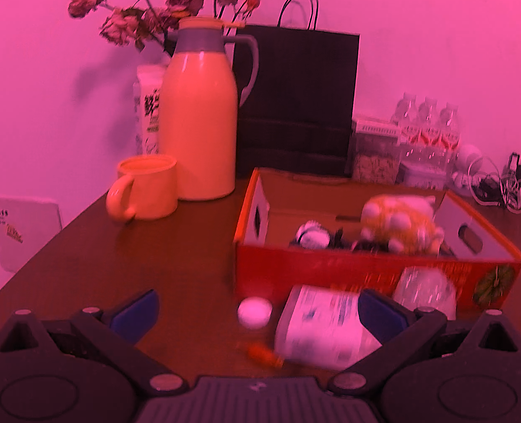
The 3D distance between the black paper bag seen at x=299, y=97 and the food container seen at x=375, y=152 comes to 0.196 meters.
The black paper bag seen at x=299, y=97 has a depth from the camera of 0.600 meters.
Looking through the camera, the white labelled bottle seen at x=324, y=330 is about 0.216 meters away.
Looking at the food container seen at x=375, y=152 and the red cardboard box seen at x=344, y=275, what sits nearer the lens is the red cardboard box.
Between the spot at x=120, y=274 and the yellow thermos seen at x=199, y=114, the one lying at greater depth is the yellow thermos seen at x=199, y=114.
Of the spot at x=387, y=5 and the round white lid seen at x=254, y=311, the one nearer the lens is the round white lid seen at x=254, y=311.
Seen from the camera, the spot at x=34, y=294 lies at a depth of 0.268 meters.
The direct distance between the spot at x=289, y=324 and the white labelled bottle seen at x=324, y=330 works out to 0.026 meters.
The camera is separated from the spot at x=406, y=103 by 0.669 meters.
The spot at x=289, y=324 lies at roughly 0.223 meters from the camera.
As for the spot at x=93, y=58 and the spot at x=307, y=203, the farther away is the spot at x=93, y=58.
